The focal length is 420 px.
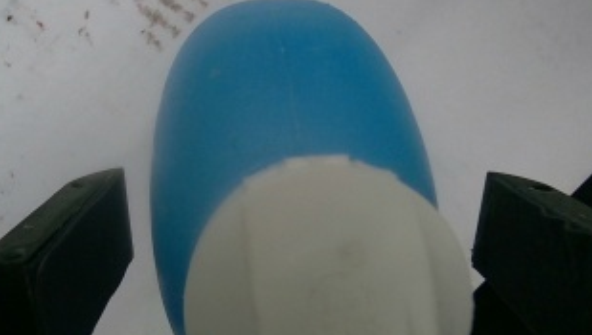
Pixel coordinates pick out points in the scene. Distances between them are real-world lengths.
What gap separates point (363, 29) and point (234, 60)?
17.5cm

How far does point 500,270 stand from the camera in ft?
0.303

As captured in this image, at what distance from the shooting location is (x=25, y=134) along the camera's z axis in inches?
8.52

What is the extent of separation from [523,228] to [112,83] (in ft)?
0.681

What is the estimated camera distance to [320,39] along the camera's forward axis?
0.242 feet

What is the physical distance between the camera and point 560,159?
255 millimetres

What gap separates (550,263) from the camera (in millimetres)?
79

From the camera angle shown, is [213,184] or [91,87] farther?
[91,87]

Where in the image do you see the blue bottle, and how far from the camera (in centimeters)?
[288, 111], 6.2 centimeters

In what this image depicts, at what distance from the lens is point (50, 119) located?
0.714ft

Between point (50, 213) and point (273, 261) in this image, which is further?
point (50, 213)

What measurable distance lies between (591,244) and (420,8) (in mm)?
198

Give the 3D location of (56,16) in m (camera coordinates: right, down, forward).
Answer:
(-0.131, -0.083, 0.214)

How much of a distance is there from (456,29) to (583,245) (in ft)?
0.650

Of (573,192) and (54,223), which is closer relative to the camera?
(54,223)

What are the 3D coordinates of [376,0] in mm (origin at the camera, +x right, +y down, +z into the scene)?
(44, -93, 236)

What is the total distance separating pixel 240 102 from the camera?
0.065 m

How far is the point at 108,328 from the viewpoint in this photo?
230 mm
